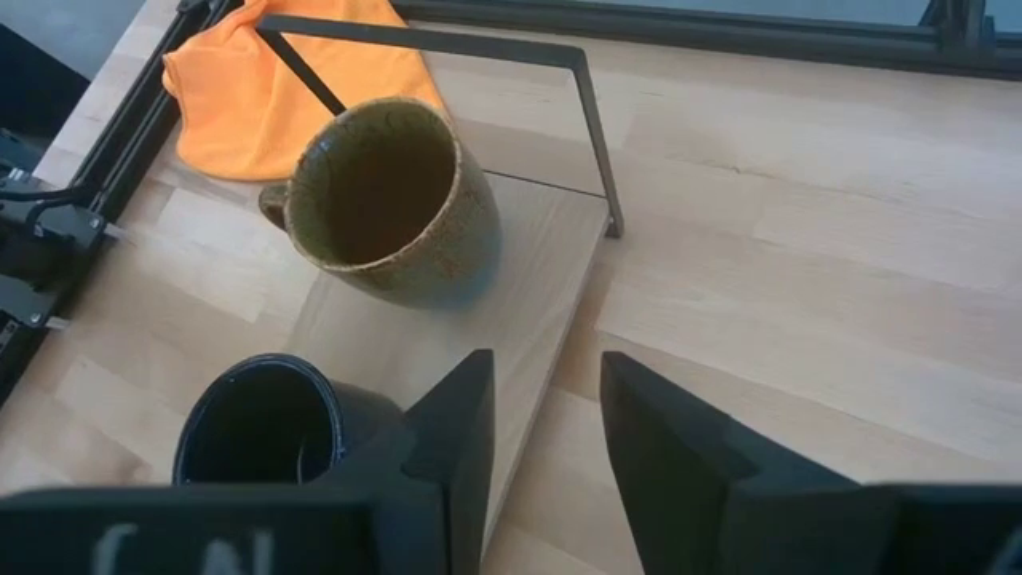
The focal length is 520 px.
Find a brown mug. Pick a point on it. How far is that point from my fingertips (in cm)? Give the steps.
Where the fingertips would meet: at (560, 377), depth ~ 10.9 cm
Brown mug: at (380, 208), depth ~ 32.8 cm
Ahead = object depth - fingertip depth = 32.8 - 10.9 = 21.9 cm
Right of the fingertips ~ -9.2 cm
Down from the fingertips ~ -6.9 cm
Distance = sqrt(ahead**2 + right**2 + down**2) = sqrt(21.9**2 + (-9.2)**2 + (-6.9)**2) = 24.7 cm
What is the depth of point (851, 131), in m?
0.356
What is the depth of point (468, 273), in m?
0.293
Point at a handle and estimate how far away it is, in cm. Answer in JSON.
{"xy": [275, 192], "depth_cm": 30.1}
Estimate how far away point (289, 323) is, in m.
0.447
